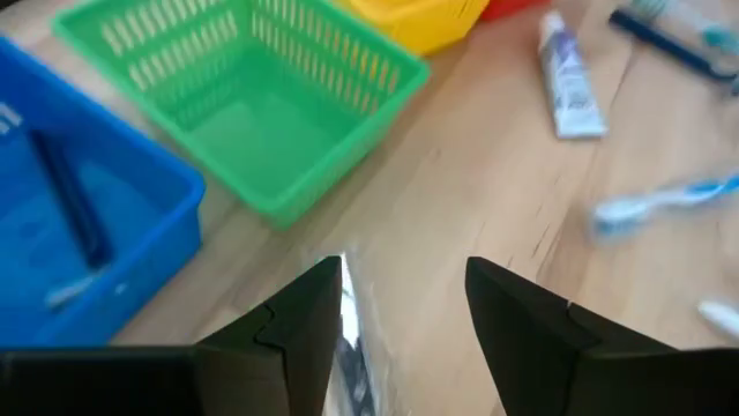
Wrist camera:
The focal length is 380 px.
Input: Must the jaws be moved left so they line up with the dark razor at pixel (x=73, y=208)? Return a boolean.
Output: True
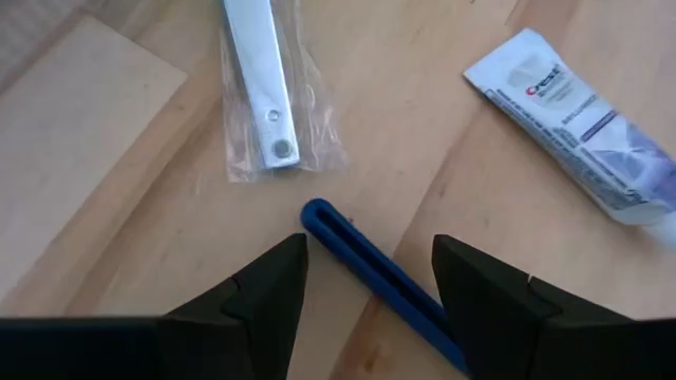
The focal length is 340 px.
Input: Must the jaws be moved left so they line up with the wrapped white toothbrush at pixel (x=264, y=86)? Return a boolean.
Output: True
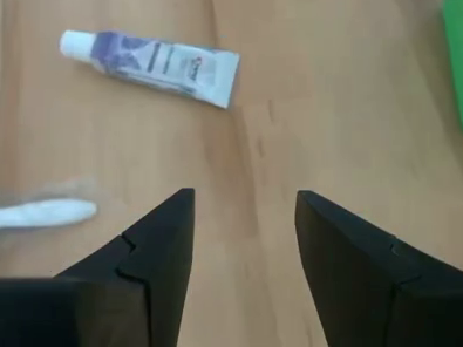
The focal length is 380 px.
Input: Must the jaws be moved left so they line up with the soft white toothpaste tube at pixel (x=152, y=65)? Return a boolean.
Output: True
